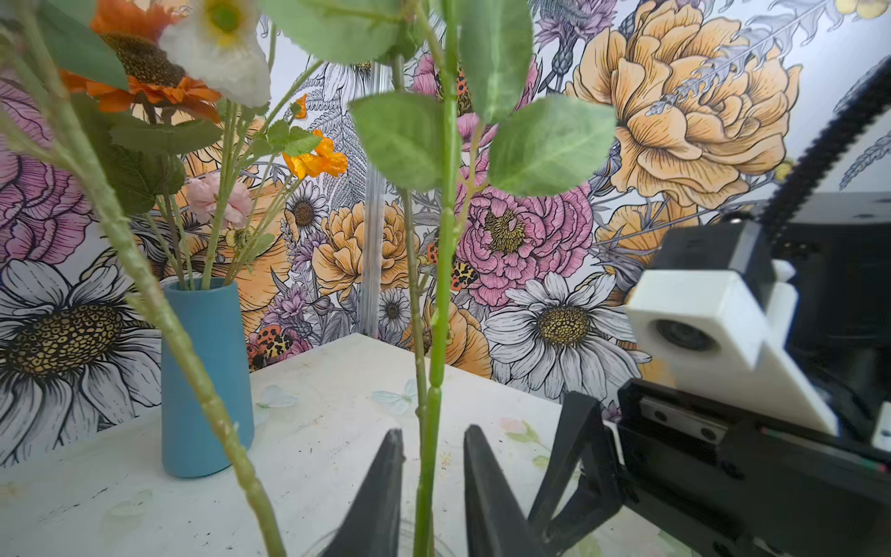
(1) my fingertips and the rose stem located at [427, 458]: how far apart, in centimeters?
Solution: 0.6 cm
